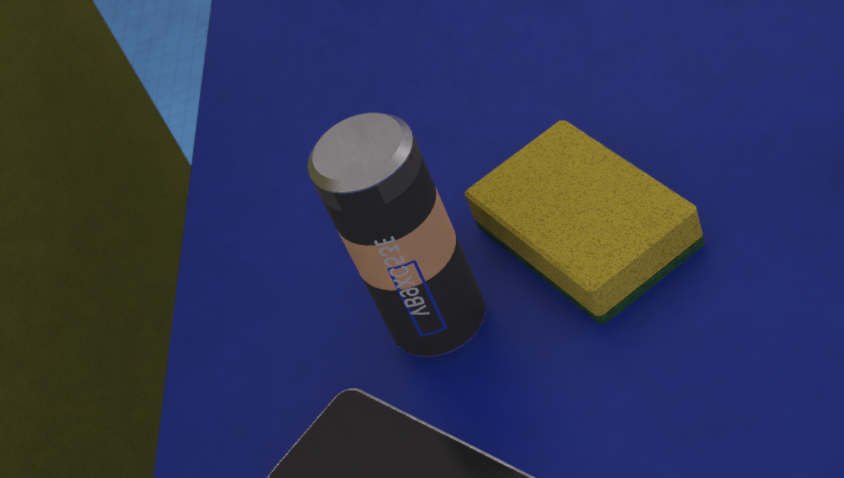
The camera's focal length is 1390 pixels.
Tell me which of the can at <397, 232> and pixel <85, 54> sits nearer to the lens.
A) pixel <85, 54> B) the can at <397, 232>
Answer:
B
If I'm looking through this camera, how far away is the sponge at <585, 220>?
A) 1071 mm B) 729 mm
Answer:
B
Work out how far the sponge at <585, 220> is from the can at <397, 232>.
A) 237 mm B) 81 mm C) 165 mm D) 115 mm
Answer:
D
For this image, is the camera closer to pixel <603, 419> or not, when compared with pixel <72, 230>?
A) No B) Yes
Answer:
B
Find the distance between pixel <432, 171> and the camera.
A) 1687 mm B) 3399 mm C) 837 mm D) 415 mm
Answer:
C
Compute the depth of pixel <427, 149> in camera coordinates.
A) 606 mm B) 852 mm
Answer:
B
Need the farther of pixel <356, 223> and pixel <326, 217> from the camera.
A) pixel <326, 217> B) pixel <356, 223>
Answer:
A
